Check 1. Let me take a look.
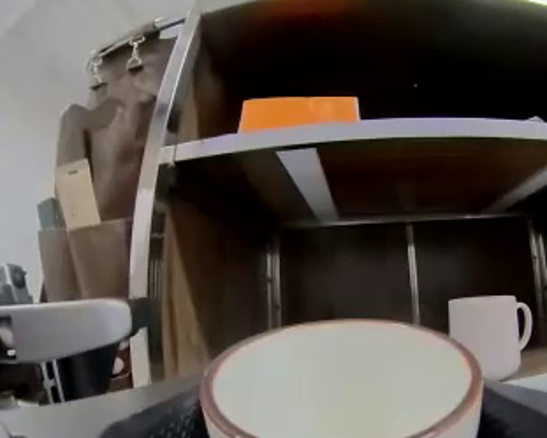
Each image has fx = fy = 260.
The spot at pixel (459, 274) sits 53.2cm from the camera.
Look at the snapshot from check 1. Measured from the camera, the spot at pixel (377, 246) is 61.5cm away.
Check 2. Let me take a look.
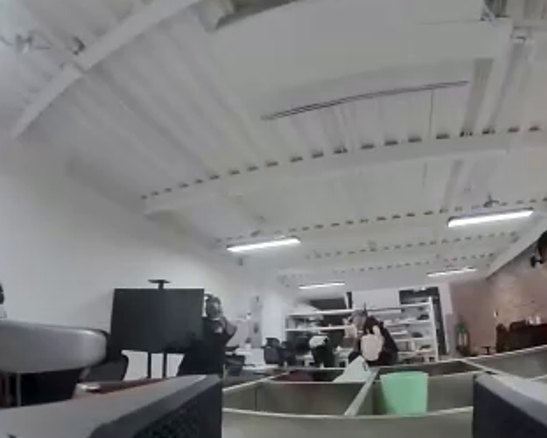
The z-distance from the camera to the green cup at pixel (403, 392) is 29.3cm.
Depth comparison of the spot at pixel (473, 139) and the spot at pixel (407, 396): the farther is the spot at pixel (473, 139).
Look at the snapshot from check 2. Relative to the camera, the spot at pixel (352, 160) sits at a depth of 245.4cm.
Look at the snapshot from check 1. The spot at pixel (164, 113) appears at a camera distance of 32.9cm.
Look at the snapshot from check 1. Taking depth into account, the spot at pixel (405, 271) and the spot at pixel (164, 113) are 58.0cm apart.
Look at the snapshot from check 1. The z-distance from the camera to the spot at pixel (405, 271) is 57.9cm.
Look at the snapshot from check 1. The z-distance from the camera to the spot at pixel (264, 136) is 30.4cm.
